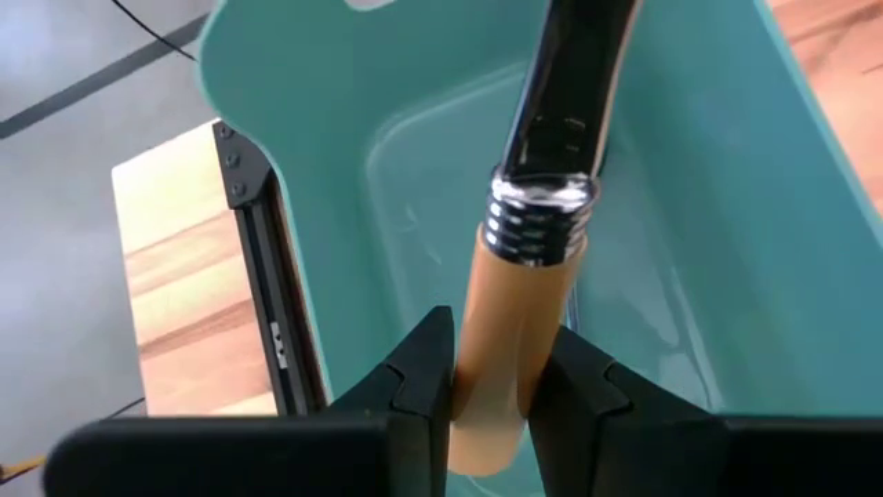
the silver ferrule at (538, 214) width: 1.4 centimetres
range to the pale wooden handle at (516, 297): 6.7 centimetres
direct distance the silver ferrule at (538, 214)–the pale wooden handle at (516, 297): 1.4 centimetres
